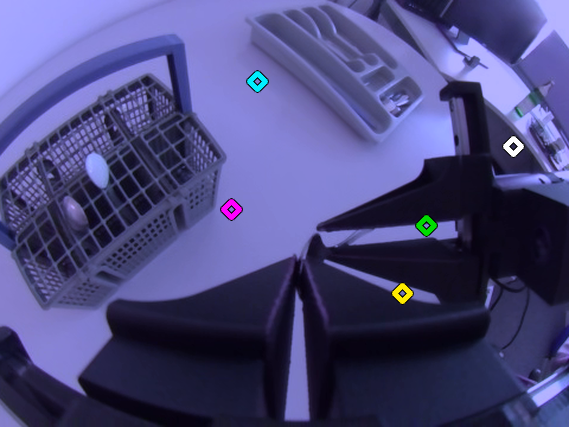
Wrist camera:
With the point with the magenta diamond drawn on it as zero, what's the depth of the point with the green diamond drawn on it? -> about 8.4 centimeters
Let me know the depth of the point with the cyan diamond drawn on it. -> about 43.5 centimeters
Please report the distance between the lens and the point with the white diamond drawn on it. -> about 152.3 centimeters
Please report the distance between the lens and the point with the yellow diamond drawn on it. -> about 36.6 centimeters
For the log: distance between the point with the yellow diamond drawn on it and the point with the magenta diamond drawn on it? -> about 27.7 centimeters
